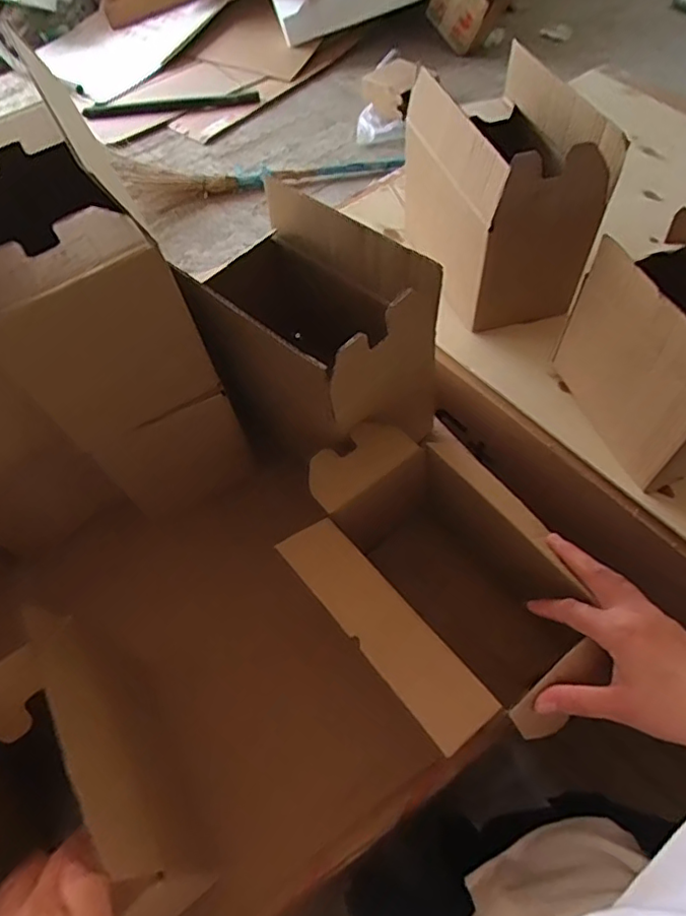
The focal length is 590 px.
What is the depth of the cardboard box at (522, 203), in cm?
70.9
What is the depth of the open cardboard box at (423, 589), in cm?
48.5
